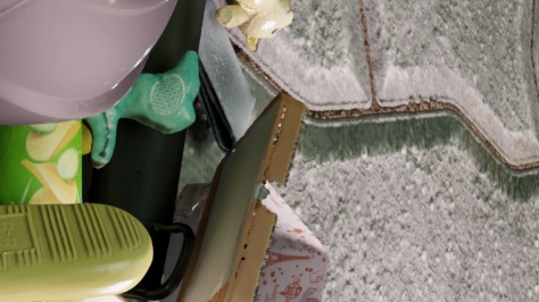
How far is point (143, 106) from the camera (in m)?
0.72
